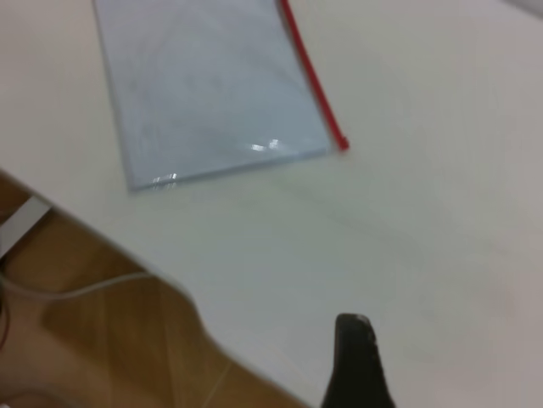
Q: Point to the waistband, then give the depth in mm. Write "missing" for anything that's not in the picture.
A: missing
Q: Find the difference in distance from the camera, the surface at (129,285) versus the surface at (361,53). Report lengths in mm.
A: 616 mm
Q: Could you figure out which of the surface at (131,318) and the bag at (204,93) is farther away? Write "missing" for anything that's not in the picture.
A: The surface at (131,318)
